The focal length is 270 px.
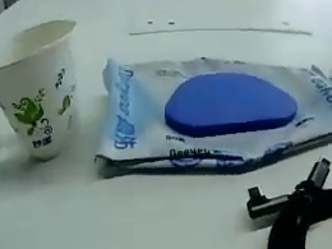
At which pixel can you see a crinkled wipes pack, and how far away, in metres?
(225, 114), 0.203 metres

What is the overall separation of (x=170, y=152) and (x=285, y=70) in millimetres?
161

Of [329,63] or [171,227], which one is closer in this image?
[171,227]

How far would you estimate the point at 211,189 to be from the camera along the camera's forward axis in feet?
0.537

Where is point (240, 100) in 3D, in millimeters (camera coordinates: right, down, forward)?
(60, -20, 216)

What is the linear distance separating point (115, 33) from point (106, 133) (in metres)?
0.238

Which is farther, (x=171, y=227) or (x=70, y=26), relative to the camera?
(x=70, y=26)

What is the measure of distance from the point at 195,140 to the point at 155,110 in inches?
1.79

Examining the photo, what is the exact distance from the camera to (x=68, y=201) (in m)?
0.167

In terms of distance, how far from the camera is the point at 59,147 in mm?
196

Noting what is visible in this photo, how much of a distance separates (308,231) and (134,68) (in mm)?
198

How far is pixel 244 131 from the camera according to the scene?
19.8 centimetres

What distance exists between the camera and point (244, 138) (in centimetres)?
19.2

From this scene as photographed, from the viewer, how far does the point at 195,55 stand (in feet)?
1.016

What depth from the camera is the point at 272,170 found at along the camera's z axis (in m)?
0.172

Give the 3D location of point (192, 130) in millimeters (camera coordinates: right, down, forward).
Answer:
(19, 5, 196)

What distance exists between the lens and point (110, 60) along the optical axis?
238mm

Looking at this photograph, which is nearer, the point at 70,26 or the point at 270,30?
the point at 70,26
